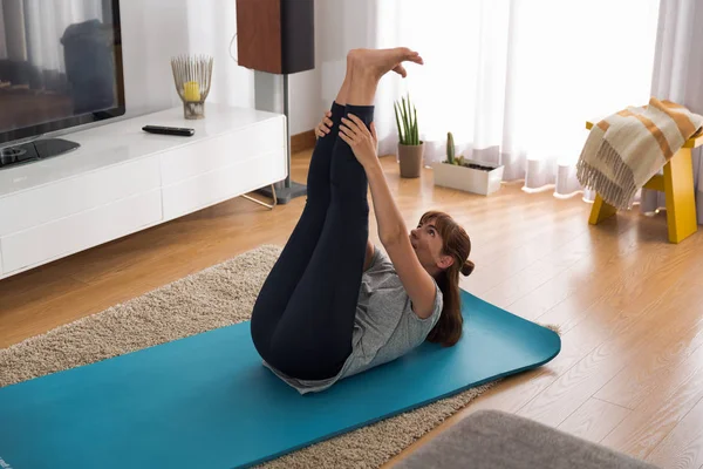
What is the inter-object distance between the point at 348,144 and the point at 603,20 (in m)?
2.22

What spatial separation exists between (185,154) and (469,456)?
2312 mm

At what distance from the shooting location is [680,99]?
13.1ft

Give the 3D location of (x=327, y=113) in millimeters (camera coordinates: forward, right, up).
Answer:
(2535, -65, 327)

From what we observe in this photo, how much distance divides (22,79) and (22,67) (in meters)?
0.04

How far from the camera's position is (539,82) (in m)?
4.43

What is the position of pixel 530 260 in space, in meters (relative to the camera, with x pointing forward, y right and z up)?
(3.72, 0.71, -0.10)

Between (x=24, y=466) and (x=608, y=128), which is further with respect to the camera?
(x=608, y=128)

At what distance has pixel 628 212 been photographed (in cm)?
426

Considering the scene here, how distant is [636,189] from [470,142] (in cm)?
115

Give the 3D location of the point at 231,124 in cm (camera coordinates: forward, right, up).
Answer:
(400, -51, 47)

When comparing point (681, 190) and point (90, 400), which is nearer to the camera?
point (90, 400)

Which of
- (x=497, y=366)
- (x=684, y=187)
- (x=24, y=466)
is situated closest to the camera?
(x=24, y=466)

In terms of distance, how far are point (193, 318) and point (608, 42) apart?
7.45 feet

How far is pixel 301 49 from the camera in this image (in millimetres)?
4113

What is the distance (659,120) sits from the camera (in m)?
3.80

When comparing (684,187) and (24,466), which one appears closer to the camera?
(24,466)

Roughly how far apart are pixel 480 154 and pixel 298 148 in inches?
41.5

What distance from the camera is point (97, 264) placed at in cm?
366

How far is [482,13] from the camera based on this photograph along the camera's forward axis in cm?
453

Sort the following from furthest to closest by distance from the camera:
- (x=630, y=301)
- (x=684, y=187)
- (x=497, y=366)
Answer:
(x=684, y=187) → (x=630, y=301) → (x=497, y=366)

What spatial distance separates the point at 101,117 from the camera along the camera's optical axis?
3.83 meters

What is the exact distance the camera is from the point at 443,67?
4.73 metres
